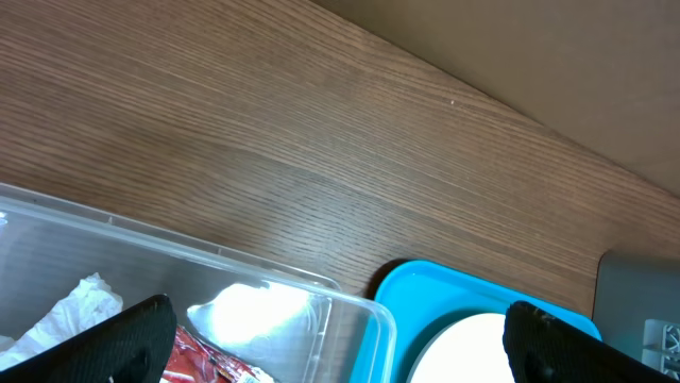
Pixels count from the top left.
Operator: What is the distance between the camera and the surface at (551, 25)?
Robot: ~29.1 cm
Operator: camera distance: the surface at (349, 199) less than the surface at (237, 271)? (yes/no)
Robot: no
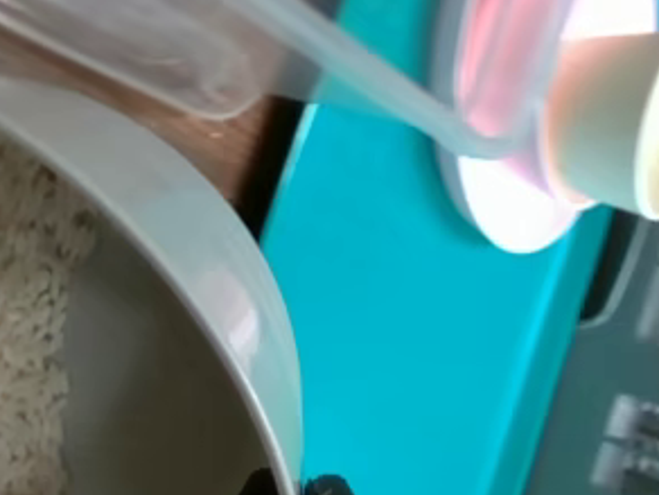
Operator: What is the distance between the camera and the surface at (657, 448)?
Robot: ~45.2 cm
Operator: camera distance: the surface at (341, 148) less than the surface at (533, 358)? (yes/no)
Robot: yes
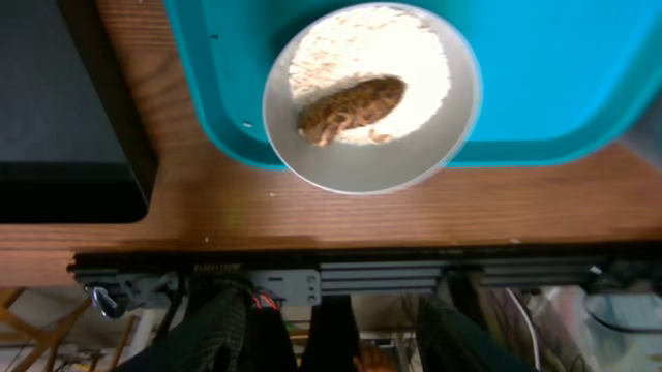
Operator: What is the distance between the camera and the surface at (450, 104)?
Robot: ~20.6 cm
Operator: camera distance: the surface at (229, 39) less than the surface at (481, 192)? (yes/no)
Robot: yes
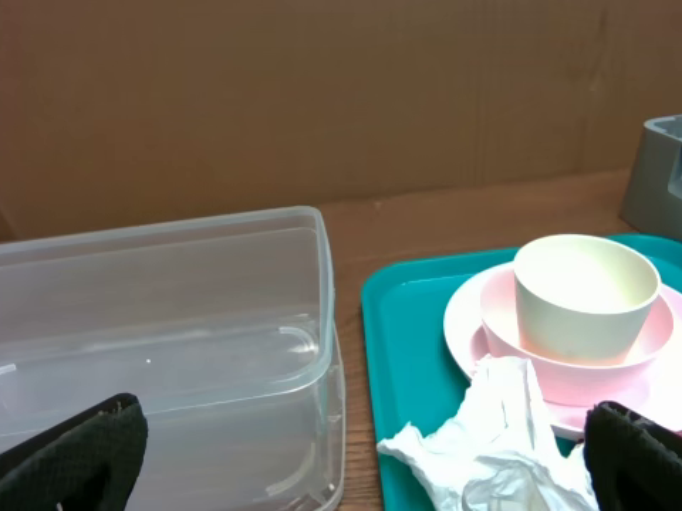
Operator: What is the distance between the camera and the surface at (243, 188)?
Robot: ~63.1 cm
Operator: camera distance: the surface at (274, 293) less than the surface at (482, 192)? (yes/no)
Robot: yes
